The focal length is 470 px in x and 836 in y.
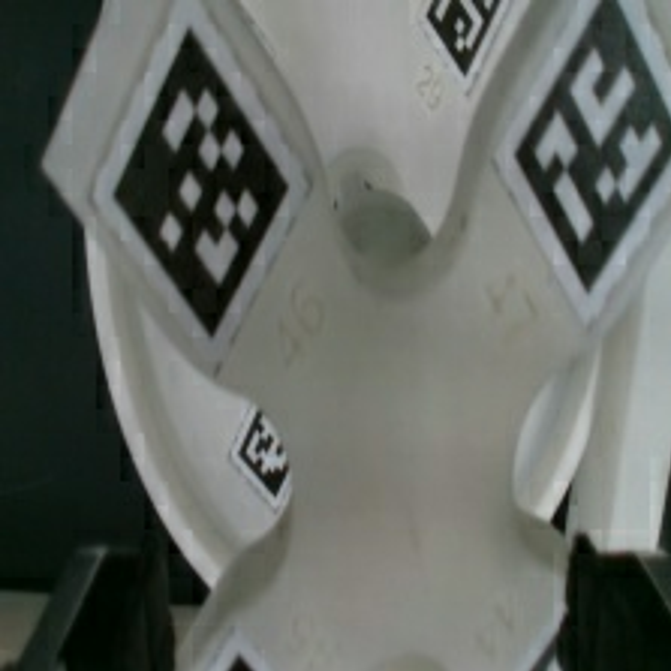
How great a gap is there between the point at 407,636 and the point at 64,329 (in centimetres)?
16.6

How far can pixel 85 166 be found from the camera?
74mm

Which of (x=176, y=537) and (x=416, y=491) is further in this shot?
(x=176, y=537)

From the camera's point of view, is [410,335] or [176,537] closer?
[410,335]

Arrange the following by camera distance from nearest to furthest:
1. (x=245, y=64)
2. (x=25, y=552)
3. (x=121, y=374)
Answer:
(x=245, y=64) → (x=121, y=374) → (x=25, y=552)

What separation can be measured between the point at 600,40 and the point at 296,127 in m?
0.05

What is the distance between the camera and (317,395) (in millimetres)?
83

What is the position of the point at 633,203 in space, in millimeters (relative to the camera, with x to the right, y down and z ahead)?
(50, -12, 79)

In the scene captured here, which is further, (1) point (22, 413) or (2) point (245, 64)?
(1) point (22, 413)

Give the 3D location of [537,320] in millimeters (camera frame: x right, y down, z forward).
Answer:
(35, -1, 82)

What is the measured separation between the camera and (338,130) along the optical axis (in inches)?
7.21

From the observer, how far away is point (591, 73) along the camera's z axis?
2.95 inches

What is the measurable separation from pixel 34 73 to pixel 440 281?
0.17 m

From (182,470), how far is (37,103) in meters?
0.10

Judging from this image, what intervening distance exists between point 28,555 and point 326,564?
187 millimetres

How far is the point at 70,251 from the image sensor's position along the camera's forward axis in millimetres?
191

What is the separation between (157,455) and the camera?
0.19 metres

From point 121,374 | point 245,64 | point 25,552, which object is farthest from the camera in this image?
point 25,552

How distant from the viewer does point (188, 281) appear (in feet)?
0.26

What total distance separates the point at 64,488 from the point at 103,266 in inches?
2.57

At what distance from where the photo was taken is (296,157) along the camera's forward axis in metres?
0.08

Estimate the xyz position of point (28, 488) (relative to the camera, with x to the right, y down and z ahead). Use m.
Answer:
(-0.133, 0.038, 0.209)

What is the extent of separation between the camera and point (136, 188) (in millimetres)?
75
